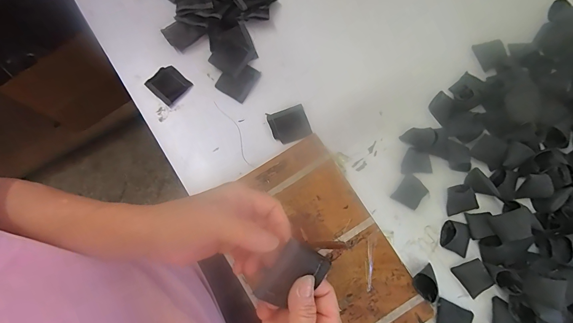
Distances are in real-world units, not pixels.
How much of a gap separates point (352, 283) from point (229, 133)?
26.0cm

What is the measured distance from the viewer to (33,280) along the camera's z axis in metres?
0.218

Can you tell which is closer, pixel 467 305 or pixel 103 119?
pixel 467 305

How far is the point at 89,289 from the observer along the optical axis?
25.3cm

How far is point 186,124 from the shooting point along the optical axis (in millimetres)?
454

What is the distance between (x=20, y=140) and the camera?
1.097 metres

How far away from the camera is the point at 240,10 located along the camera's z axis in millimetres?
463

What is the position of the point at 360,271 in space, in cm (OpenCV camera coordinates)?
(9.4, 13.9, 39.7)

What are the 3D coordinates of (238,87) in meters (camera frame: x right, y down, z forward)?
(-0.070, -0.109, 0.460)

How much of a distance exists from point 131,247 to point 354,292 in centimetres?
26.8

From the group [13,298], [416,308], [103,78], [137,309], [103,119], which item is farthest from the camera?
[103,119]

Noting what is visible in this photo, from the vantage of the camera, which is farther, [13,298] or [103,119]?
[103,119]

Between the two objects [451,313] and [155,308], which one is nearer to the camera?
[155,308]

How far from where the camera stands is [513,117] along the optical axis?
16.28 inches

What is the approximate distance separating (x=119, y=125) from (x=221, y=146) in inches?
36.60

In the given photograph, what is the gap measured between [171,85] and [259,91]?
125 mm

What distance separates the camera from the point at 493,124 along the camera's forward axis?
424mm

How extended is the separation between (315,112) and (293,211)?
5.76 inches

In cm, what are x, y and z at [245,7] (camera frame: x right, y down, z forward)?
(-6.0, -22.7, 46.3)

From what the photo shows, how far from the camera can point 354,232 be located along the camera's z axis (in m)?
0.406

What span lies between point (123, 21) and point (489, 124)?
0.567 metres

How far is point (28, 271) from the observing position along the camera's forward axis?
0.219 m

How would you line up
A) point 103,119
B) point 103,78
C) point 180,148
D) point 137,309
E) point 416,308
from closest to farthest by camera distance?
point 137,309 < point 416,308 < point 180,148 < point 103,78 < point 103,119
